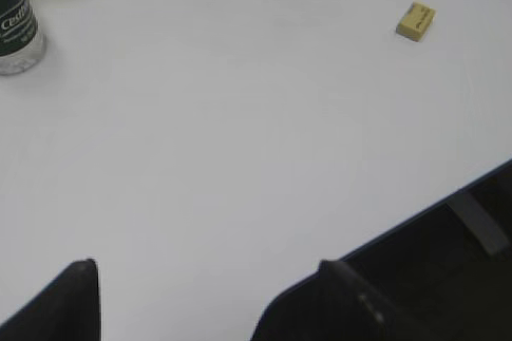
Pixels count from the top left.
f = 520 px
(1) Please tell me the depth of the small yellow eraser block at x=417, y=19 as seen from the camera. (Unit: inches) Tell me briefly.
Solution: The camera sees the small yellow eraser block at x=417, y=19 at a depth of 17.4 in.
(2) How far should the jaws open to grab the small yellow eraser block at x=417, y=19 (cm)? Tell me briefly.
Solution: The breadth of the small yellow eraser block at x=417, y=19 is about 2.1 cm.
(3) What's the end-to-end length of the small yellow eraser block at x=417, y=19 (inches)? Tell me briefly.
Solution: The overall length of the small yellow eraser block at x=417, y=19 works out to 1.3 in.
